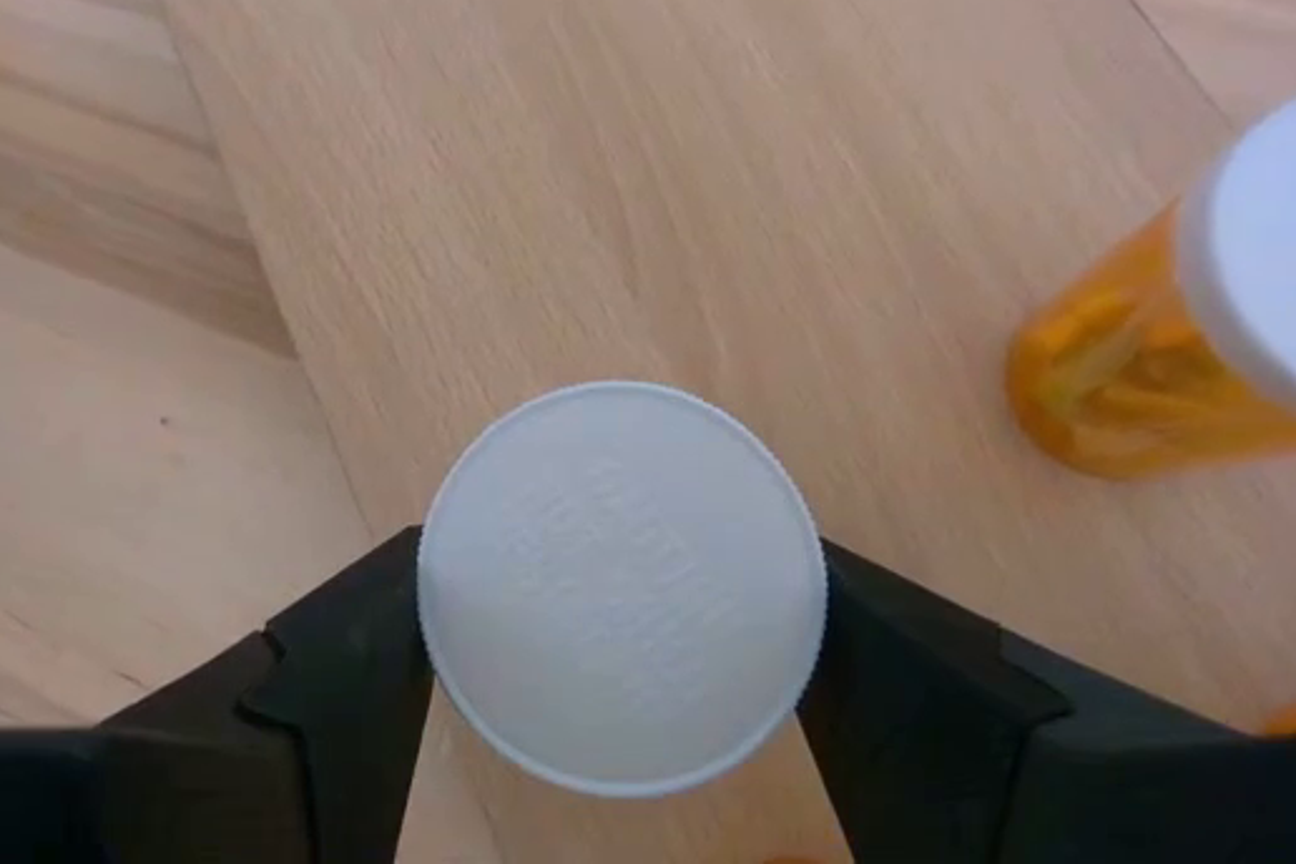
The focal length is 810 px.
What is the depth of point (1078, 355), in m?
0.14
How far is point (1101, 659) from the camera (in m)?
0.15
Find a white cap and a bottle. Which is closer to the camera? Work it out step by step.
White cap: pixel (624, 571), depth ~ 9.0 cm
Bottle: pixel (1176, 365), depth ~ 11.1 cm
Comparison: 9.0 < 11.1
Closer: white cap
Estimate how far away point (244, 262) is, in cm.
23.9
